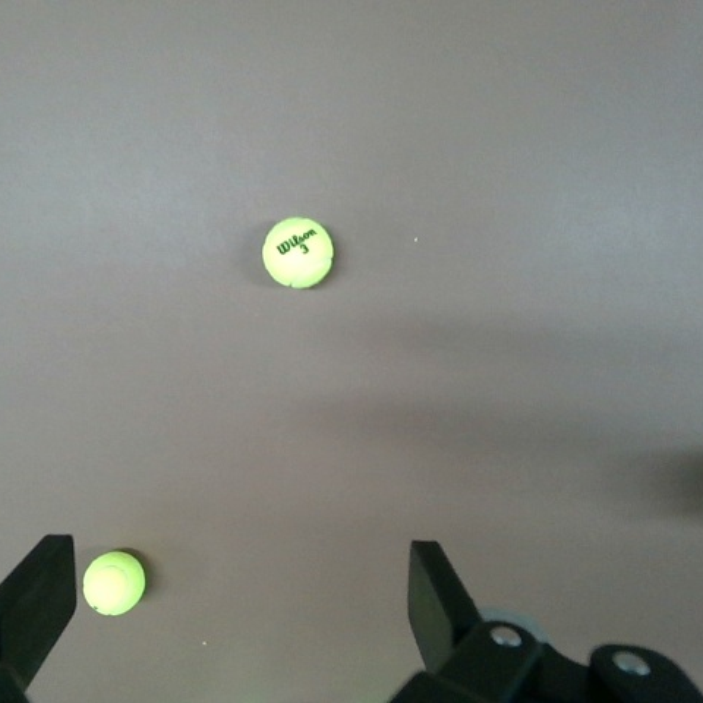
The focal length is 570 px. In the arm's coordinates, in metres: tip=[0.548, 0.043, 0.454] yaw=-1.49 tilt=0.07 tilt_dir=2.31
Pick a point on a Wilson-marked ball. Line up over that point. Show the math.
Wilson-marked ball: at (300, 252)
Spot straight below the gripper: (293, 359)
Offset right in the picture ≈ 0.011 m
Offset up in the picture ≈ 0.110 m
Picture right, in the arm's axes = (cos(yaw), sin(yaw)) = (cos(-1.49), sin(-1.49)) = (0.081, -0.997)
Picture up, in the arm's axes = (-sin(yaw), cos(yaw)) = (0.997, 0.081)
Move = offset right · picture right + offset up · picture up = 0.011 · (0.081, -0.997) + 0.110 · (0.997, 0.081) = (0.111, -0.002) m
Target = tip + move = (0.548, 0.043) + (0.111, -0.002) = (0.659, 0.041) m
Distance to move = √(0.111² + (-0.002)²) = 0.111 m
Lined up already (within 0.02 m)? 0.111 ≥ 0.02, so no
